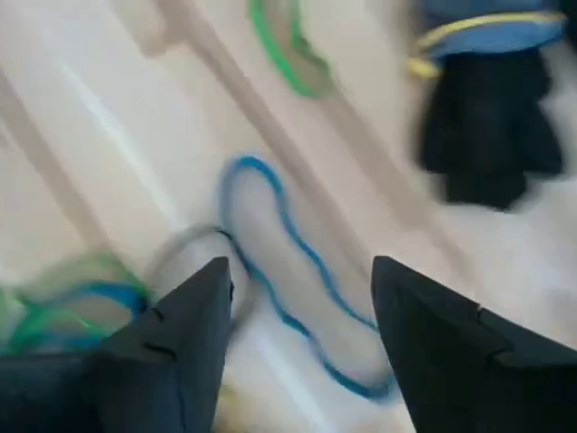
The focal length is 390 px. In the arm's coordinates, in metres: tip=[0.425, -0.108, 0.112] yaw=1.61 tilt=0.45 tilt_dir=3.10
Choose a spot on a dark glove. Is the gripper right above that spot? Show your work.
Dark glove: pixel (491, 143)
Spot straight below the gripper: (281, 264)
Offset right in the image ≈ 0.114 m
Offset up in the image ≈ 0.067 m
Image right, in the arm's axes = (cos(yaw), sin(yaw)) = (cos(1.61), sin(1.61)) = (-0.039, 0.999)
Image up, in the arm's axes = (-sin(yaw), cos(yaw)) = (-0.999, -0.039)
Move = offset right × image right + offset up × image up = 0.114 × (-0.039, 0.999) + 0.067 × (-0.999, -0.039) = (-0.071, 0.111) m
New position = tip + move = (0.425, -0.108) + (-0.071, 0.111) = (0.354, 0.003) m
Length of the move = √((-0.071)² + 0.111²) = 0.132 m
Lined up (within 0.02 m)? 0.132 ≥ 0.02, so no
